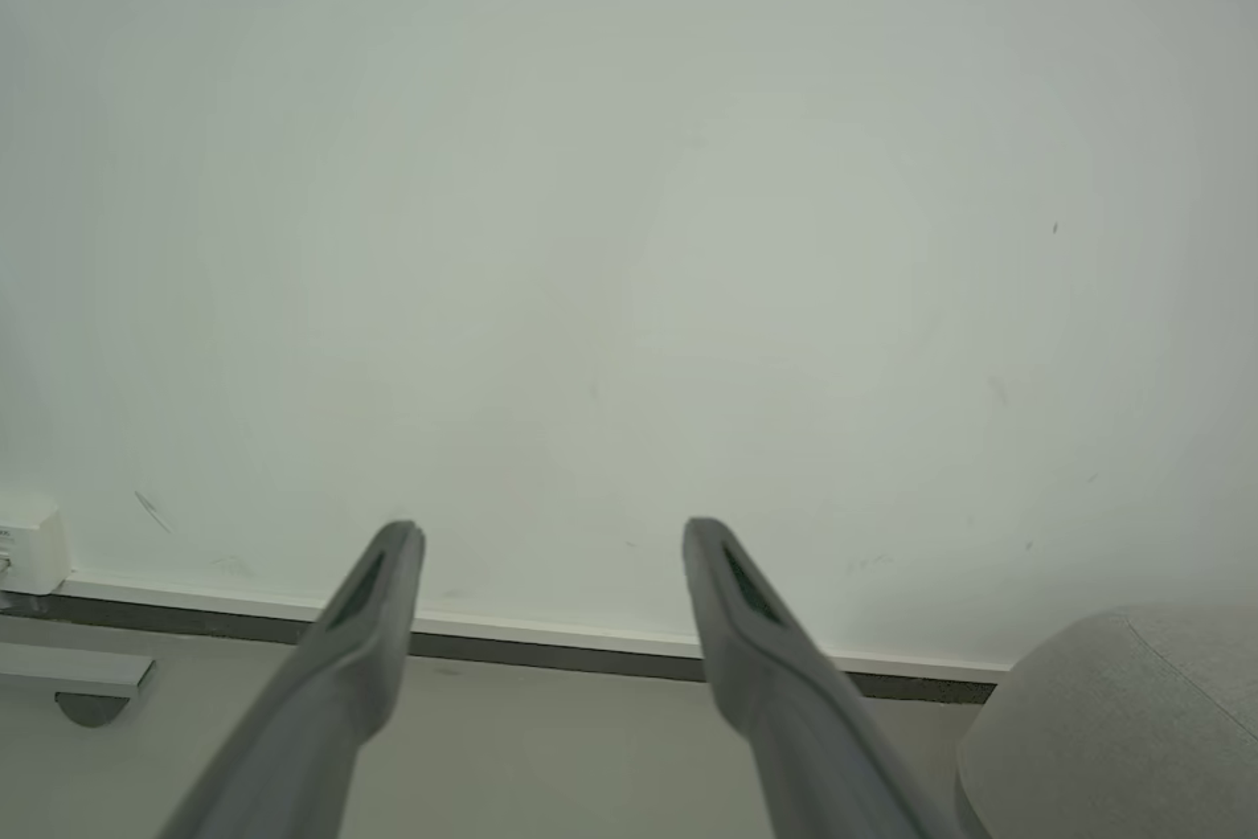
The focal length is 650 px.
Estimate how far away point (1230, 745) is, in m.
0.412
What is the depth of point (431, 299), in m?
0.619
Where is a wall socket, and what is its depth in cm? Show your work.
Position in the image: (11, 523)
Endpoints: (13, 495), (13, 590)
Size in the image = 590 - 495 = 95 px
Physical size ≈ 10.7 cm
Depth = focal length × physical size / size in the image = 650 × 10.7 / 95 = 73.2 cm
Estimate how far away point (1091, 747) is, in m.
0.490
